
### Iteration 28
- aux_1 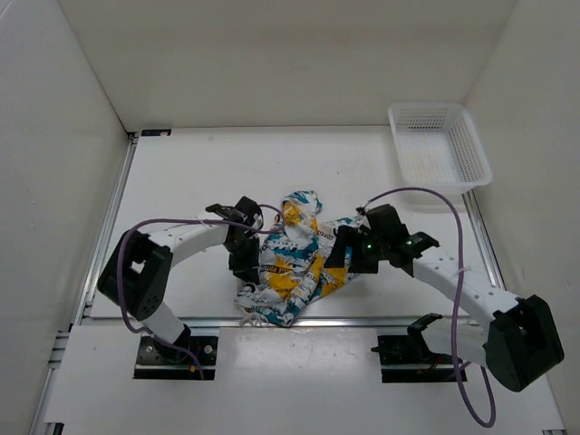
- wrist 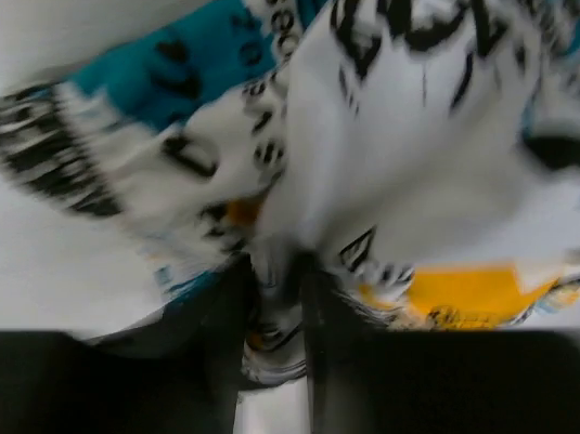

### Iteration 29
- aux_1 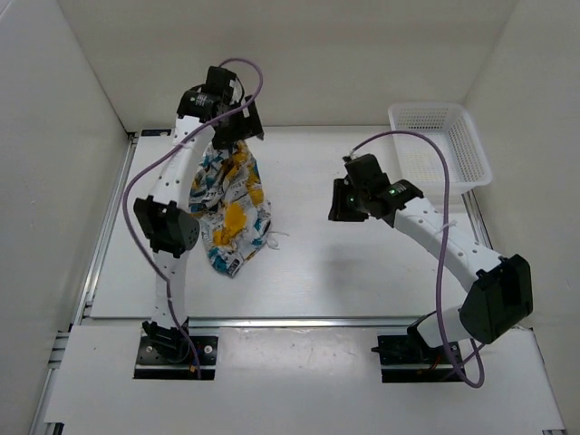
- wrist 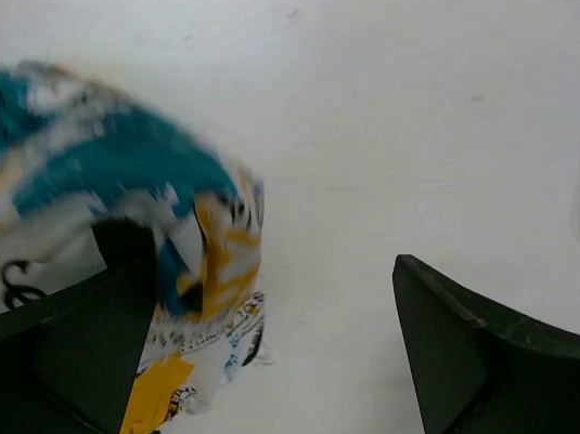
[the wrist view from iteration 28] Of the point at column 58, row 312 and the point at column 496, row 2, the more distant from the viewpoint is the point at column 58, row 312.
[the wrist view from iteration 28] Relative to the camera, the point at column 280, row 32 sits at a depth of 3.7 in.
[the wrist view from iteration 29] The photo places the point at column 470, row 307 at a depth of 3.7 in.
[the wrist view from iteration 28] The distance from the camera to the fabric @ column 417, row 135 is 4.4 in.
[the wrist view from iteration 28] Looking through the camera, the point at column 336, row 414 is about 2.2 in away.
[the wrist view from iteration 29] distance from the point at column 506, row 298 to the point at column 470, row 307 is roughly 19.5 in
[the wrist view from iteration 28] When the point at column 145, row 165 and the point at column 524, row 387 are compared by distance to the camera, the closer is the point at column 524, row 387.
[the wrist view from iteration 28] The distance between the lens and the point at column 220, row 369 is 3.9 in.
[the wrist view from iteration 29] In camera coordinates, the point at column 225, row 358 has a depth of 16.6 in.
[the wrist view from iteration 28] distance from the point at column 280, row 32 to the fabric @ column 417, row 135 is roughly 1.7 in
